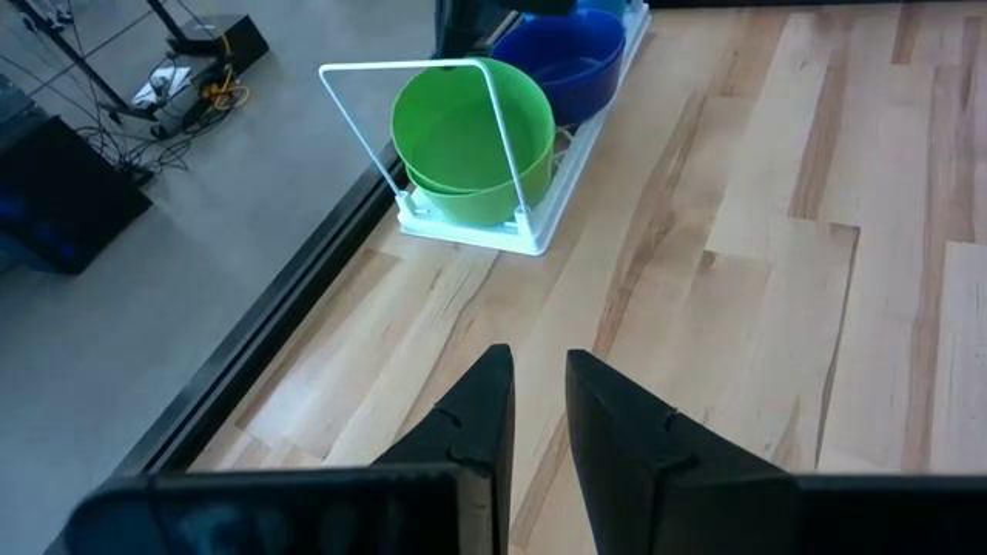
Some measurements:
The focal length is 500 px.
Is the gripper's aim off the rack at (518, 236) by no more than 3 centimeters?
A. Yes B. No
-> B
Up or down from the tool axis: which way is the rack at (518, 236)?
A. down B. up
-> A
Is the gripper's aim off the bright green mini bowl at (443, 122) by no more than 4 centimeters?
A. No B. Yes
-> A
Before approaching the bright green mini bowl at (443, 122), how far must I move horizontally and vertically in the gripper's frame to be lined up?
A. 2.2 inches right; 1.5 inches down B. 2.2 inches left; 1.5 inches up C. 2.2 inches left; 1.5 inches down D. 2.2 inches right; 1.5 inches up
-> B
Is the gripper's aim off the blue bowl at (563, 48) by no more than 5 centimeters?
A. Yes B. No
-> B
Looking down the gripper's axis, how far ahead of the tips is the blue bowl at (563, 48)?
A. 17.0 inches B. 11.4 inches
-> A
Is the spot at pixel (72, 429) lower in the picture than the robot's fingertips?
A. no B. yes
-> B
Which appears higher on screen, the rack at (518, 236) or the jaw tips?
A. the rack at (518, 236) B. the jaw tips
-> A
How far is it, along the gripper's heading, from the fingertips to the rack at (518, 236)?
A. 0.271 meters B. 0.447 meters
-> A
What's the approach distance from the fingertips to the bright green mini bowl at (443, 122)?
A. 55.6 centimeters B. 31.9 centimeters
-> B
